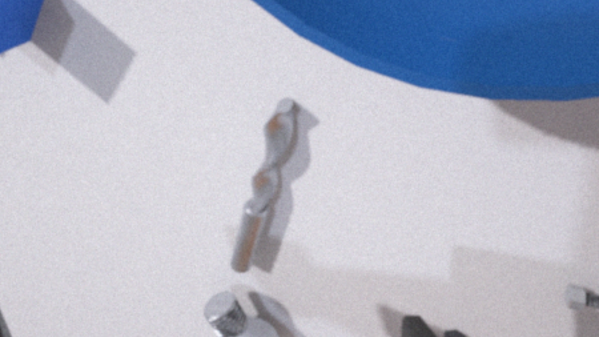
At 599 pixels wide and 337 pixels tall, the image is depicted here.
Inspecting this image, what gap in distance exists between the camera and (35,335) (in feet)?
1.191

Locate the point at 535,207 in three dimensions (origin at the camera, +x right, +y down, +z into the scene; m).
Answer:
(0.082, 0.013, 0.146)

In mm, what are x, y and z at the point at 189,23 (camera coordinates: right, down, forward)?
(-38, -50, 149)

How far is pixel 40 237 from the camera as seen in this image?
0.269 metres

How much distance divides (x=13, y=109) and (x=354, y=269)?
17.5 centimetres

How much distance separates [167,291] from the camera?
0.846ft

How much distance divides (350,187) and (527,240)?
67 millimetres

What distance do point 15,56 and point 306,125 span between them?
0.130 m

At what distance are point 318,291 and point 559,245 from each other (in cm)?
10.7

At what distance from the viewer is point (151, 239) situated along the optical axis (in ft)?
0.763

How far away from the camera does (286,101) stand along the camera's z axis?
0.151 m

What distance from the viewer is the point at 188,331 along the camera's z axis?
277 millimetres

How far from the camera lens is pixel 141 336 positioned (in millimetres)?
303

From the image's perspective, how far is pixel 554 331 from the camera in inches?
6.96
